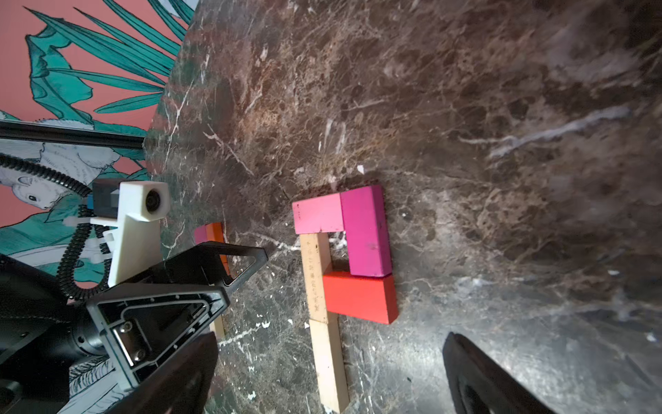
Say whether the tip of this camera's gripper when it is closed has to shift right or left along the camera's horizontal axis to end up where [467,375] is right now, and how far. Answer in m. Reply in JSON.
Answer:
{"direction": "right", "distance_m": 0.047}

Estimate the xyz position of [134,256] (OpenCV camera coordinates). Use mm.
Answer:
(-174, 37, 209)

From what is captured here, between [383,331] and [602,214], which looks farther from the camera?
[383,331]

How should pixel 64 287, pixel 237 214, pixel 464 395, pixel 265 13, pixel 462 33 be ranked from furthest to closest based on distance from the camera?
1. pixel 237 214
2. pixel 265 13
3. pixel 64 287
4. pixel 462 33
5. pixel 464 395

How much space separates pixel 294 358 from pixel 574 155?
0.28 m

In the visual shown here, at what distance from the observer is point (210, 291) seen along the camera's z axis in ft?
0.55

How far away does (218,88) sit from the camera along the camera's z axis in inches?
13.35

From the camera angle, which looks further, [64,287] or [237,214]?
[237,214]

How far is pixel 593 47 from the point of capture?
98 millimetres

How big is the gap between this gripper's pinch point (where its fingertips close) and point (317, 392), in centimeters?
19.5

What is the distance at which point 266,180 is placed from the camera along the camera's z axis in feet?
0.90

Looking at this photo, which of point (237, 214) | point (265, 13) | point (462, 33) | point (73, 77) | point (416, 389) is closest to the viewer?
point (462, 33)

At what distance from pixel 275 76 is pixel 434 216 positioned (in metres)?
0.21

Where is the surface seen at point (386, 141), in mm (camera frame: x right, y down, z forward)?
(42, -47, 166)

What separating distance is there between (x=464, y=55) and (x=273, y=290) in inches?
10.75

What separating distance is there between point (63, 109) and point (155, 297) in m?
0.70

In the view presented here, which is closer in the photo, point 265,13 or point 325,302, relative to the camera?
point 325,302

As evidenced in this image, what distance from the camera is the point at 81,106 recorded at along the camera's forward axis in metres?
0.56

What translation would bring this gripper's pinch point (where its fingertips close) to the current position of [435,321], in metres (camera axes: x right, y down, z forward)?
(0.071, 0.016, 0.058)

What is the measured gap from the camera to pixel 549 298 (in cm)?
11.5

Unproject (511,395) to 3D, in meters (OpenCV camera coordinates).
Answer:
(0.050, 0.046, 0.063)

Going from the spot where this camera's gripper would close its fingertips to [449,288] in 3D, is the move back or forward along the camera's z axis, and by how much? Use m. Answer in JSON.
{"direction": "forward", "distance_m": 0.051}

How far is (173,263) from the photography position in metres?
0.23

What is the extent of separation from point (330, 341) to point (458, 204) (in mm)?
149

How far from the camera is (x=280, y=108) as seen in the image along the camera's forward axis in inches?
9.61

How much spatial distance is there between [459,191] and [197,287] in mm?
188

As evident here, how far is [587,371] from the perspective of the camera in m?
0.11
